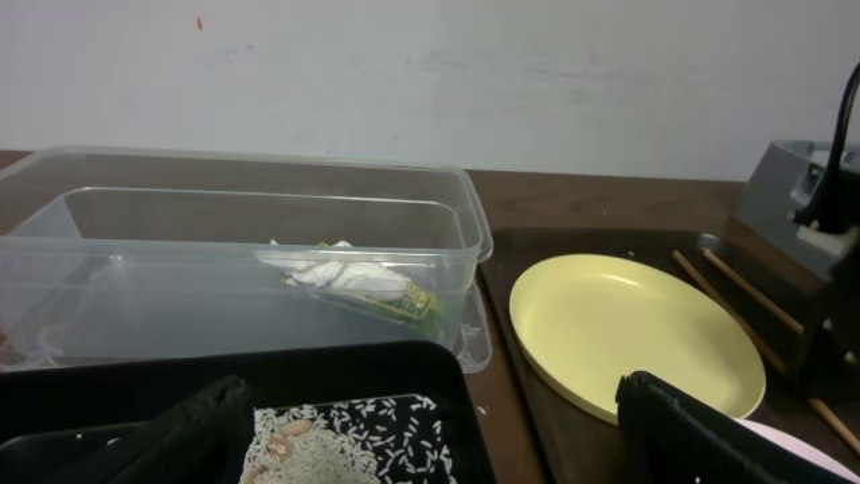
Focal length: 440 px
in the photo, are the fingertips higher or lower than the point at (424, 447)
In the photo, the fingertips appear higher than the point at (424, 447).

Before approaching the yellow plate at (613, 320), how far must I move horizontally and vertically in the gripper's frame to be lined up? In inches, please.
Shift 6 inches right and 6 inches down.

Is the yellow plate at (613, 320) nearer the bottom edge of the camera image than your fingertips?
No.

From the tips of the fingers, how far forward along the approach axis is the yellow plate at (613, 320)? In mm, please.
That'd be 225 millimetres.

